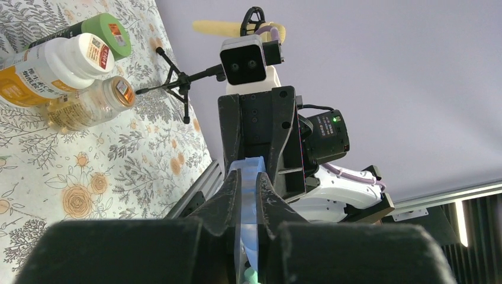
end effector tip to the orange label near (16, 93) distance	25.6 centimeters
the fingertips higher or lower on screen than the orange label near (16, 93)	lower
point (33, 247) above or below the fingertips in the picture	below
